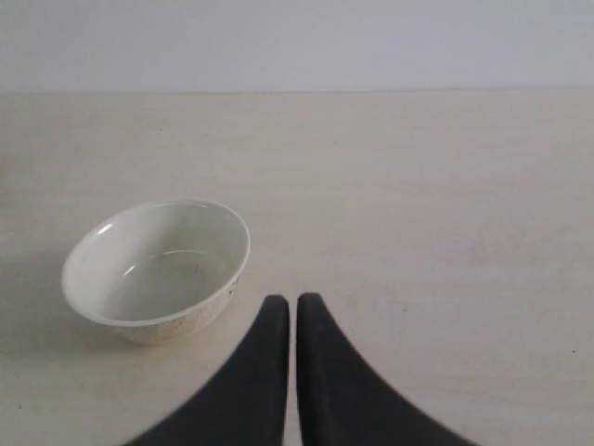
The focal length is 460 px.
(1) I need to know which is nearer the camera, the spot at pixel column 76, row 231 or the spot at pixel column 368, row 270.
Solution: The spot at pixel column 368, row 270
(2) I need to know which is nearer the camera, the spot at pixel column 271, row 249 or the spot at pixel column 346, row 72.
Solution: The spot at pixel column 271, row 249
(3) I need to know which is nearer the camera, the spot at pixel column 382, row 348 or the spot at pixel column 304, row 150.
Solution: The spot at pixel column 382, row 348
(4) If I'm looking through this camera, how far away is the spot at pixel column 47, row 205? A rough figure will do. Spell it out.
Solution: Eighteen inches
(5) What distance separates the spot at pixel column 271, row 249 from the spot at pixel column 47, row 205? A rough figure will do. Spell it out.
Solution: Nine inches
